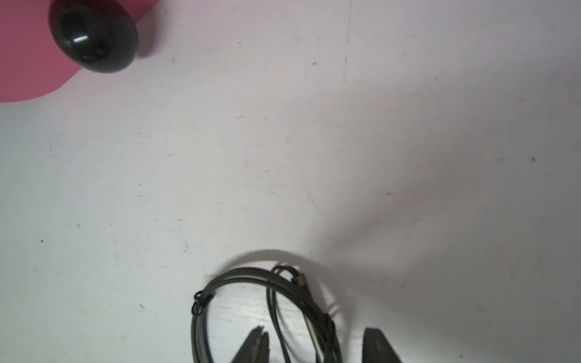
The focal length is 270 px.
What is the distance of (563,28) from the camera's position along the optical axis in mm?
83

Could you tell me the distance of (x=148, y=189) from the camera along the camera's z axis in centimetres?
15.3

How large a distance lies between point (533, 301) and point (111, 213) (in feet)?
0.666

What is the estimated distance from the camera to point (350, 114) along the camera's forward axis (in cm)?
11.0

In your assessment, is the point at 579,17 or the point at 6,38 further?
the point at 6,38

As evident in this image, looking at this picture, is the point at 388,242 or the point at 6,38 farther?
the point at 6,38

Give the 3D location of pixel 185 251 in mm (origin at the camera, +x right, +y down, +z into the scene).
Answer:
(-54, 34, 146)

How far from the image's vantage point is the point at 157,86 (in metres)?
0.146

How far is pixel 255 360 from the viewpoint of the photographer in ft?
0.260

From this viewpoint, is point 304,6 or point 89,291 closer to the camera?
point 304,6

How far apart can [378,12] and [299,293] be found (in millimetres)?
108

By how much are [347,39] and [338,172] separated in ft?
0.161

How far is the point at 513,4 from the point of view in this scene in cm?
8.7

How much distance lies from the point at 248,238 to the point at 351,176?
0.056 m

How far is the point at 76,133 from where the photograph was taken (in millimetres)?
171

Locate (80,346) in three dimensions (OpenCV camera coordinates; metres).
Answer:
(-0.134, 0.099, 0.184)

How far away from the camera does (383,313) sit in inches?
4.29
